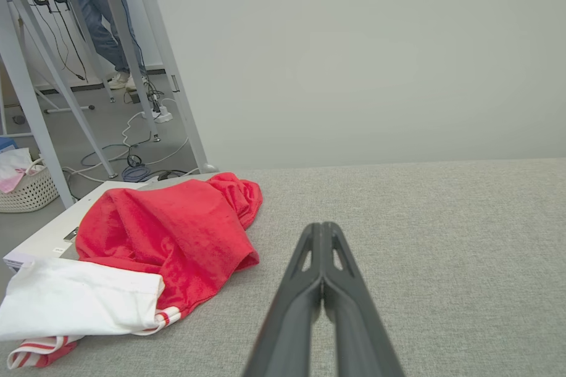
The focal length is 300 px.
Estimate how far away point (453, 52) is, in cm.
55.8
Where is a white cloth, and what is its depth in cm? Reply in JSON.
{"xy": [72, 298], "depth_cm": 24.2}
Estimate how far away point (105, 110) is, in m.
2.162
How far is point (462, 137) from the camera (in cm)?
66.4
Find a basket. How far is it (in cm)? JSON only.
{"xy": [34, 193], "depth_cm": 109.5}
